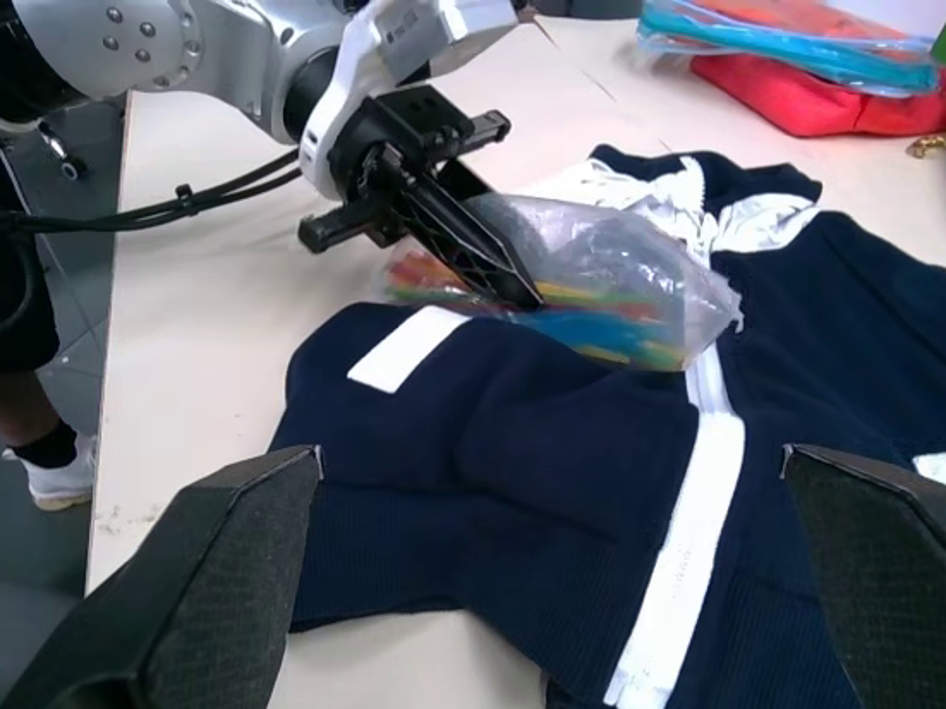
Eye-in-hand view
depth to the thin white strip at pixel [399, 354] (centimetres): 24.9
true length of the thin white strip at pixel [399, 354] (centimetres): 4.2
